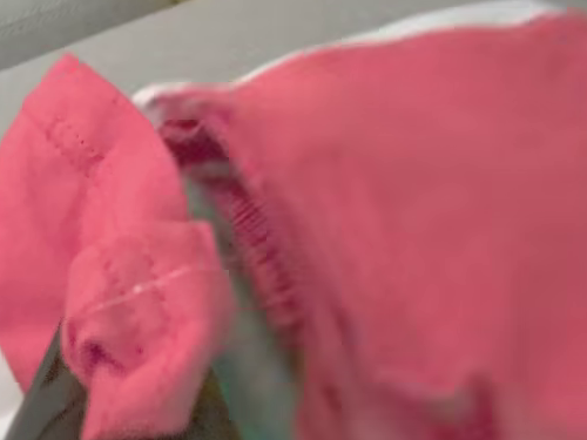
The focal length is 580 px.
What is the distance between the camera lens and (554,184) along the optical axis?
5.85 inches

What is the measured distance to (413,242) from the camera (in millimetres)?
113

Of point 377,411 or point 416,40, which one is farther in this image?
point 416,40

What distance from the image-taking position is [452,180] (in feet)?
0.433

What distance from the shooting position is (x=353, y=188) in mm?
115

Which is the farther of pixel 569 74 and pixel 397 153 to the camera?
pixel 569 74

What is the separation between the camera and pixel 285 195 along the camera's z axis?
107 millimetres

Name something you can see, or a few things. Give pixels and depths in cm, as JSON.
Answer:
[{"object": "garment", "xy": [422, 252], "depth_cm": 11.2}]

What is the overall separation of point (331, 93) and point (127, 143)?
53mm

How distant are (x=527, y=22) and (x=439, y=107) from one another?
0.218 feet

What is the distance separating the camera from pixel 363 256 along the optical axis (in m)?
0.105

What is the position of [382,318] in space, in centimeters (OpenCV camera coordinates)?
(1.3, 1.6, 9.7)

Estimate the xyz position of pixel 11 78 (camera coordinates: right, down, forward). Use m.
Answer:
(-0.139, -0.074, 0.271)

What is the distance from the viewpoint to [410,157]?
13.2cm

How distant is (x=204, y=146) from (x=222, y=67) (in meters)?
0.117

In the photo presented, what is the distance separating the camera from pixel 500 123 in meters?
0.162

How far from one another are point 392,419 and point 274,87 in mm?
85
